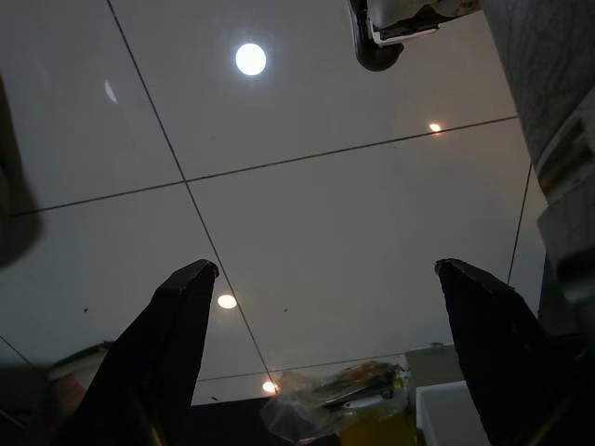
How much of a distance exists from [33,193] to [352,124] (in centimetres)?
51.4

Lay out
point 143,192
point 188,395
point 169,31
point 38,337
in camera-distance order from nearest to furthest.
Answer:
1. point 188,395
2. point 169,31
3. point 143,192
4. point 38,337

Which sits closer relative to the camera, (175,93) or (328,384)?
(175,93)

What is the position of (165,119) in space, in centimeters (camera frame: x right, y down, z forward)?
(-19.8, -15.3, 55.1)

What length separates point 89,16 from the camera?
474mm

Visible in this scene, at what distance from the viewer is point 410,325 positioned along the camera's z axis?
33.26 inches

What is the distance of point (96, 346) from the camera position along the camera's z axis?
33.39 inches

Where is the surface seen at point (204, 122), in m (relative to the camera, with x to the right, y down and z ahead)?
(-0.144, -0.150, 0.557)

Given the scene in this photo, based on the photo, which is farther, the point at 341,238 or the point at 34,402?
the point at 34,402

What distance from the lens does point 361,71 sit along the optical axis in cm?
51.7

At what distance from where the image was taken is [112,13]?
18.75 inches

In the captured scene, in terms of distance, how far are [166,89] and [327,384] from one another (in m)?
0.758

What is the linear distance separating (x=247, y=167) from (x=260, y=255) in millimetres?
183

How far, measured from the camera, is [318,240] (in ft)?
2.263

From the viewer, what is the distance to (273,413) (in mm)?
931

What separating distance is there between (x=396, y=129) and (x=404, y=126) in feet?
0.041

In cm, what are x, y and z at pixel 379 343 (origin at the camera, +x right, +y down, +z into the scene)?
(17.7, 27.2, 87.5)

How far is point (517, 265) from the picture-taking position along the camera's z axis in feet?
2.463

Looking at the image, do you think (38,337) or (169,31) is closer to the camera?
(169,31)

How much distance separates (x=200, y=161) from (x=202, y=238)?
152mm

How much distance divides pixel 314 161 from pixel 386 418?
72.4 cm

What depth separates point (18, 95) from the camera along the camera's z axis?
51.8 cm

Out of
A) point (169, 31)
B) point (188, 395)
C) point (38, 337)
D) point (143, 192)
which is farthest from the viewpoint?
point (38, 337)
